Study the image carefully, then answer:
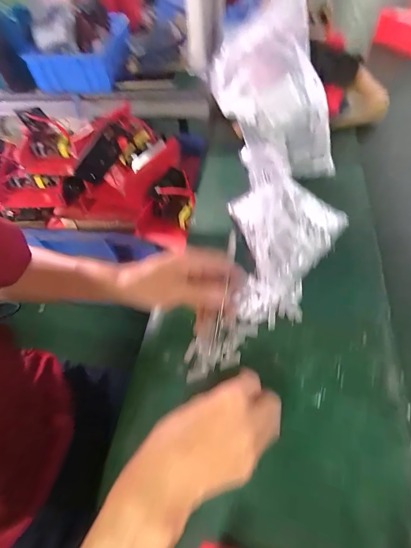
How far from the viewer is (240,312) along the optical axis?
0.363 metres

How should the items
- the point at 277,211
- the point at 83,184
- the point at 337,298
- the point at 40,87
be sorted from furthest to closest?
the point at 40,87, the point at 83,184, the point at 337,298, the point at 277,211

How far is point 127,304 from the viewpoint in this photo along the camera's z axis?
13.25 inches

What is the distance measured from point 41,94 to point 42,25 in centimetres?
15.0

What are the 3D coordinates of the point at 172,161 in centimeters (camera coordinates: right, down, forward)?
(-7.8, -26.5, 65.0)

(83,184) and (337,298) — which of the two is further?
(83,184)

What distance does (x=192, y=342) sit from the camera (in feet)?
1.132

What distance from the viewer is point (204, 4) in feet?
1.901

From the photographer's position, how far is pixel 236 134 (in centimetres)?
58.8

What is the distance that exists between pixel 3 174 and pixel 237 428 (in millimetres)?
729

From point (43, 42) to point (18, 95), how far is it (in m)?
0.170

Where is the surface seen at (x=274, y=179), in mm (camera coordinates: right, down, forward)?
(100, -137, 399)

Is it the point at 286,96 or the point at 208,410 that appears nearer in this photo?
the point at 208,410

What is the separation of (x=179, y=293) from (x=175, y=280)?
0.016 metres

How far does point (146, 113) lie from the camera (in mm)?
758

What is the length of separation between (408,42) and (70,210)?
107.9cm

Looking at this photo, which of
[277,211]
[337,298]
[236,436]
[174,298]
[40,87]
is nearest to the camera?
[236,436]

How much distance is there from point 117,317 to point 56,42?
993mm

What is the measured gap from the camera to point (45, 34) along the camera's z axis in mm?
641

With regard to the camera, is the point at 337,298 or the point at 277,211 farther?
the point at 337,298

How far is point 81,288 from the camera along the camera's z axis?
1.101ft

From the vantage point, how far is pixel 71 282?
1.095ft

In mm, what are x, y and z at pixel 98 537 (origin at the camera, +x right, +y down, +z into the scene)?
(-74, 182, 191)
